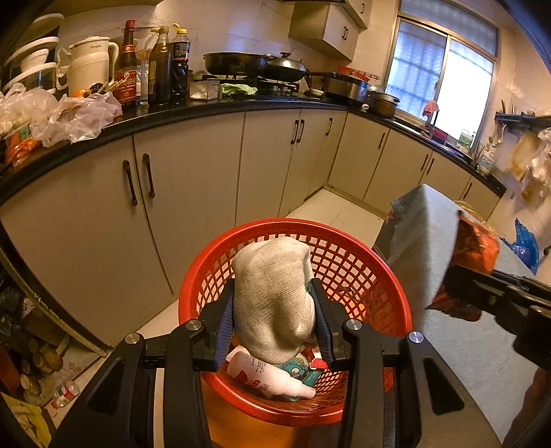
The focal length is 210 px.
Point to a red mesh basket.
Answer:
(262, 224)

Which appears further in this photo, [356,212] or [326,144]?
[356,212]

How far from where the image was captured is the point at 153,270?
0.63 meters

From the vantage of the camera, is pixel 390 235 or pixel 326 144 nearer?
pixel 390 235

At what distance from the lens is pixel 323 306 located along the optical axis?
0.09 m

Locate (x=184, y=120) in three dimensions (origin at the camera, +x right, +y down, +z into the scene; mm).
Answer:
(-235, -284, 465)

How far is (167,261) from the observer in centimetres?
68.1

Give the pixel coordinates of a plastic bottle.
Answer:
[65,393]

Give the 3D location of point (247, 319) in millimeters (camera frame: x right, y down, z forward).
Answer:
(-12, 40, 87)

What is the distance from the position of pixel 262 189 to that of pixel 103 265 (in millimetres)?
749

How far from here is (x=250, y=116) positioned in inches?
26.10

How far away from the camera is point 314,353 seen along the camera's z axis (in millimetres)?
199

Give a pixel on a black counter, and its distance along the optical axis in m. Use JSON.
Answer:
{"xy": [207, 110], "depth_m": 0.503}

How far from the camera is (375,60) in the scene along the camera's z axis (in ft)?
4.56

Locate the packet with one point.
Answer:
(475,245)

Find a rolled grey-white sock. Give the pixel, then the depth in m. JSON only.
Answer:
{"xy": [272, 303], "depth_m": 0.085}

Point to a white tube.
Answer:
[265,376]

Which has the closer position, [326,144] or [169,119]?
[169,119]

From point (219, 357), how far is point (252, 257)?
4.8 cm

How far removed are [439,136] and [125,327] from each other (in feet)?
8.31

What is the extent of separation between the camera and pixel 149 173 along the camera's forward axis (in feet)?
1.48

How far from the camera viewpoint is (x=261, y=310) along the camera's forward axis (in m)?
0.09

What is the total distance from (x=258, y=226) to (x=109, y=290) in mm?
595
